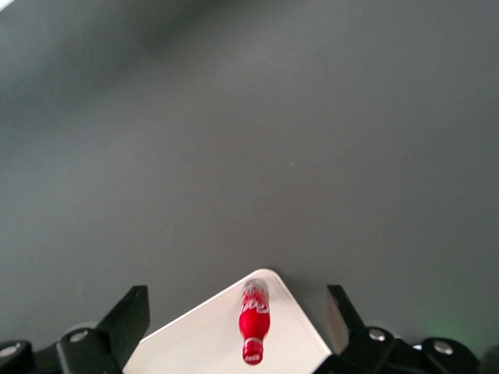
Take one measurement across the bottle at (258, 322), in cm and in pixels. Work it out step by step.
Actual size ≈ 4.7 cm
Edge pixels: (238, 322), (270, 322)
Size in the image = 270 - 238 = 32 px
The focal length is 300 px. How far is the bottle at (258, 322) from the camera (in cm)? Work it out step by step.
Distance = focal length * actual size / size in the image = 300 * 4.7 / 32 = 44.1 cm
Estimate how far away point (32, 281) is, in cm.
56.7
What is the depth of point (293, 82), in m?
0.514
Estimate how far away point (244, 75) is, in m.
0.513
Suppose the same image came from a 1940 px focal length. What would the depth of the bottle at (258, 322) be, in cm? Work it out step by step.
Distance = focal length * actual size / size in the image = 1940 * 4.7 / 32 = 284.9 cm
